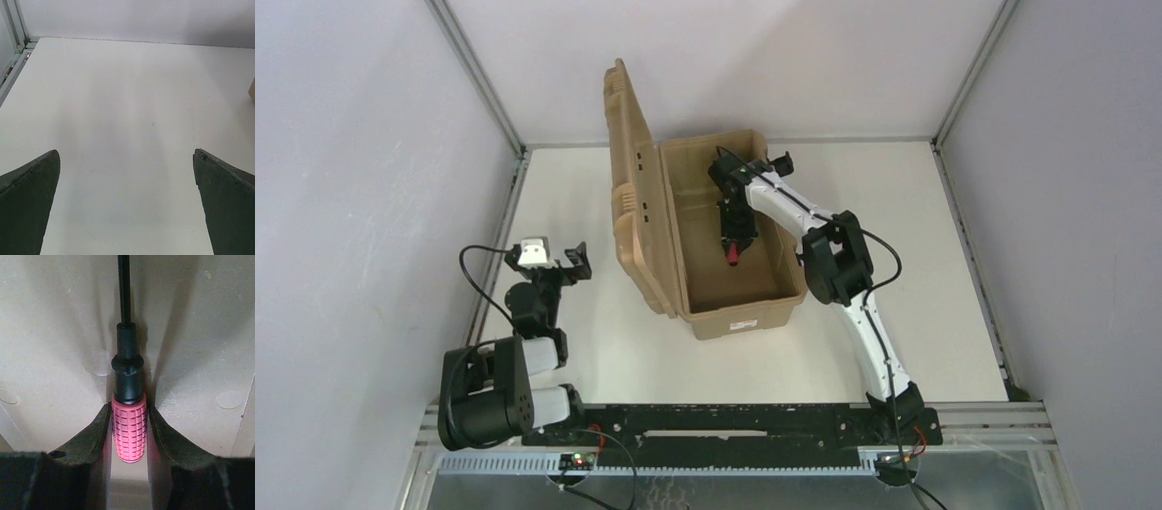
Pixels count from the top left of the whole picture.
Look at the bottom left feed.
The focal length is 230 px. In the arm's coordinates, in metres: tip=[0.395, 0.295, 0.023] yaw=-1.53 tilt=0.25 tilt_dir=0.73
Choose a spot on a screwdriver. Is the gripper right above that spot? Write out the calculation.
Screwdriver: pixel (128, 393)
Spot straight below the gripper: (130, 408)
Error right in the image ≈ 0.001 m
Error up in the image ≈ 0.027 m
Image right, in the arm's axes = (cos(yaw), sin(yaw)) = (cos(-1.53), sin(-1.53)) = (0.041, -0.999)
Image up, in the arm's axes = (-sin(yaw), cos(yaw)) = (0.999, 0.041)
Move = error right × image right + error up × image up = 0.001 × (0.041, -0.999) + 0.027 × (0.999, 0.041) = (0.027, 0.000) m
New position = tip + move = (0.395, 0.295) + (0.027, 0.000) = (0.422, 0.295) m
Length of the move = √(0.027² + 0.000²) = 0.027 m
Lined up (within 0.02 m)? 0.027 ≥ 0.02, so no
